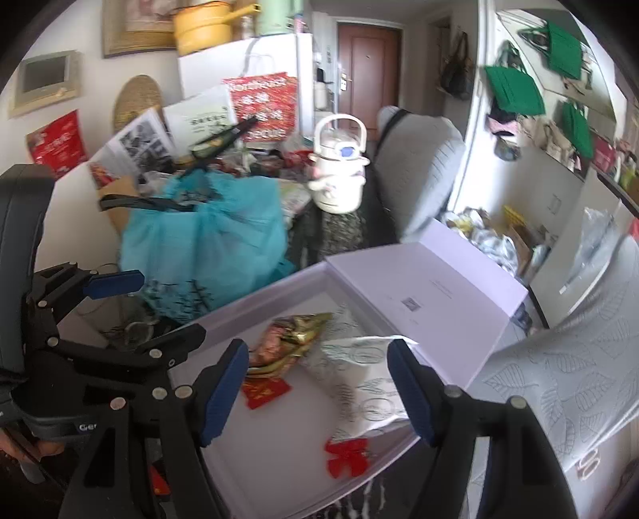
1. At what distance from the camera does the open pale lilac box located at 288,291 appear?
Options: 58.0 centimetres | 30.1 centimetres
30.1 centimetres
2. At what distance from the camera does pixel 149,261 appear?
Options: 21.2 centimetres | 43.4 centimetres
21.2 centimetres
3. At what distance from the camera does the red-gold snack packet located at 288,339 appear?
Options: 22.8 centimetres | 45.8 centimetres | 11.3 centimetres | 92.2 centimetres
22.8 centimetres
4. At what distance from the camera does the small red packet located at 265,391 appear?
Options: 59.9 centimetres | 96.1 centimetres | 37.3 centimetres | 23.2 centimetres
23.2 centimetres
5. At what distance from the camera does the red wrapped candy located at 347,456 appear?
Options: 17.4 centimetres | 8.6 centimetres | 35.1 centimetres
17.4 centimetres
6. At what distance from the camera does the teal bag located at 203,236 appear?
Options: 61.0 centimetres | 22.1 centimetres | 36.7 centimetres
22.1 centimetres
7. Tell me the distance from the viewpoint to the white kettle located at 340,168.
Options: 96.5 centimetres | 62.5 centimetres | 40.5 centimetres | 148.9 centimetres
40.5 centimetres
